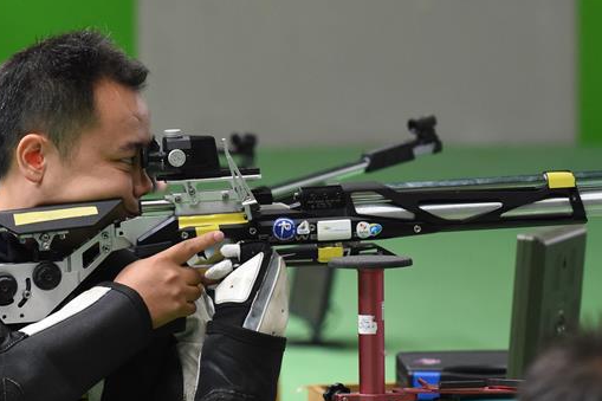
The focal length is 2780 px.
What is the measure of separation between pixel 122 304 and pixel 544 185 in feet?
3.38

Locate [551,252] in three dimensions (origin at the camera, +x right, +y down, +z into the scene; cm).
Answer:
(47, 10, 518)

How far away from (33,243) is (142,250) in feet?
0.66

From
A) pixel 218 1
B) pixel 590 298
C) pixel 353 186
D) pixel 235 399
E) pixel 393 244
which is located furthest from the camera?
pixel 218 1

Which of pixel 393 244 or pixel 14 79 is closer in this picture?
pixel 14 79

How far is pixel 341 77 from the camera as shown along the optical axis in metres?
24.9

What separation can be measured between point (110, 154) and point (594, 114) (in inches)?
868

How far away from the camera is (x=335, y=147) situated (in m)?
25.0

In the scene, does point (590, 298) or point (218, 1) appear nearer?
point (590, 298)

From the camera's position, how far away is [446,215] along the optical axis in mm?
4161

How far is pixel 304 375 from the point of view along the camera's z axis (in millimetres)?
9285

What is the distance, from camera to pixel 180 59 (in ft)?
80.0

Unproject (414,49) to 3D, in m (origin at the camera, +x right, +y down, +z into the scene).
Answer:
(1.02, -1.36, 24.93)

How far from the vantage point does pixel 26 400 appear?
3207 millimetres

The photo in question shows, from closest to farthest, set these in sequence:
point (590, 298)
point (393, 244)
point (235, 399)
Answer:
point (235, 399)
point (590, 298)
point (393, 244)

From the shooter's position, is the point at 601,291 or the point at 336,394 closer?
the point at 336,394

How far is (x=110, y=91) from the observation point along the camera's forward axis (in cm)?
365

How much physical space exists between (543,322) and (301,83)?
64.3 feet

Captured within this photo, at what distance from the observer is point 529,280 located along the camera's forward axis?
522cm

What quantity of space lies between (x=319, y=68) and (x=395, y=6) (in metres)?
0.89

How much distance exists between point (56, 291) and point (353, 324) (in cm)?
744

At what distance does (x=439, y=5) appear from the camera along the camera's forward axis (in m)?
25.0

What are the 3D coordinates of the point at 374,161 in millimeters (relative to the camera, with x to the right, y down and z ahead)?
(147, -78, 5572)
